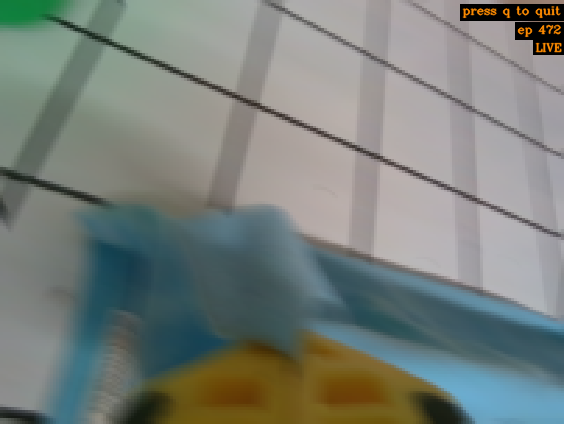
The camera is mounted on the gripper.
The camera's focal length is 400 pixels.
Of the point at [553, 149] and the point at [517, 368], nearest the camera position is the point at [517, 368].
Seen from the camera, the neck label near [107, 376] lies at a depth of 181 mm.
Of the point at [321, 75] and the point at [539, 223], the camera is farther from the point at [539, 223].
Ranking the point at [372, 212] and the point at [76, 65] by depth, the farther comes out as the point at [372, 212].
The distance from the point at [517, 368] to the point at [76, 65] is 333 mm.
